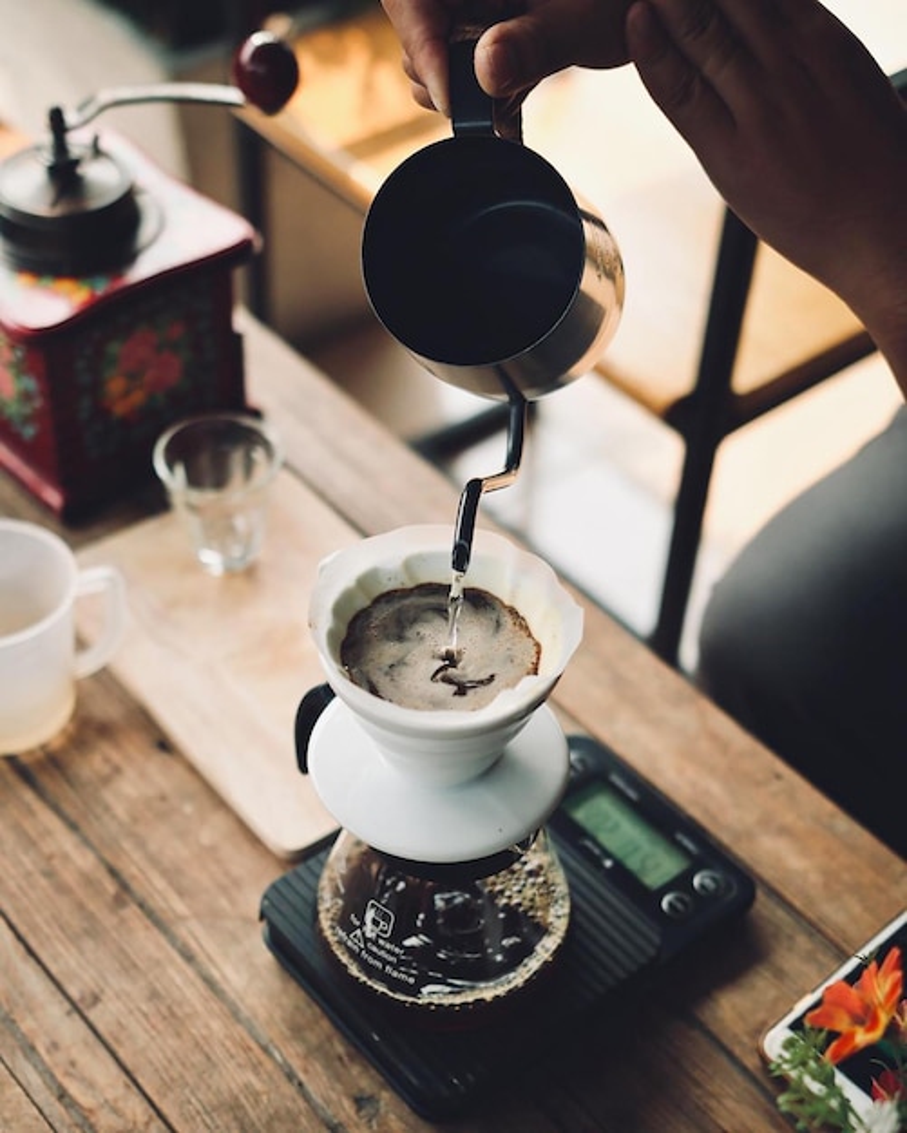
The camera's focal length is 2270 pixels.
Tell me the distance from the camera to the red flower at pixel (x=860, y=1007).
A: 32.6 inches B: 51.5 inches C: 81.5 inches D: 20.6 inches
A

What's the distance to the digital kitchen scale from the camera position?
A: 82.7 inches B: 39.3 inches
B

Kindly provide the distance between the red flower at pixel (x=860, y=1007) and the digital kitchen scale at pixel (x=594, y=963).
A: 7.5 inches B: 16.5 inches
A

